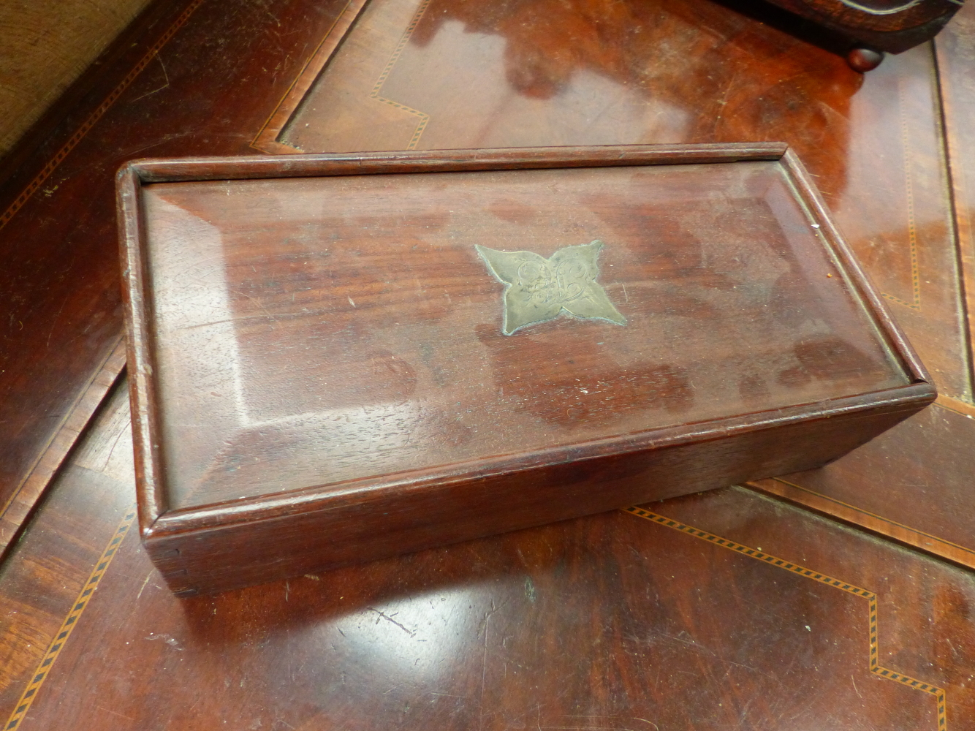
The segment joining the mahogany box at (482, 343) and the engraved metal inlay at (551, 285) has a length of 3.3 centimetres.
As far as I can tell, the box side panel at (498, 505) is 27.7 centimetres from the camera.
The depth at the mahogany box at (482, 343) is 27.8 centimetres.
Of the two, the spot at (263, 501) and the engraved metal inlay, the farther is the engraved metal inlay.
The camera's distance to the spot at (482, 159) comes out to 31.1 centimetres.
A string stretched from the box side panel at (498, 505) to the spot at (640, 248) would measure 10.1 centimetres.
